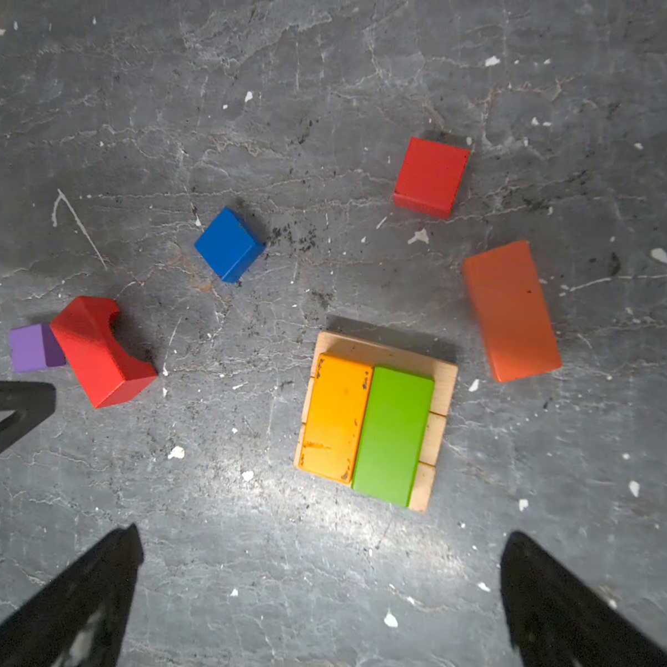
End to end, the green bar spans about sixty millimetres.
The segment joining the notched red block located at (x=114, y=376) and the green bar located at (x=399, y=397) has a length of one hundred sixty-seven millimetres.
The green bar is roughly twenty-nine millimetres across.
Measured across, the red cube located at (x=432, y=170) comes to thirty millimetres.
The distance from the camera to the notched red block located at (x=114, y=376) is two hundred twenty-four millimetres.
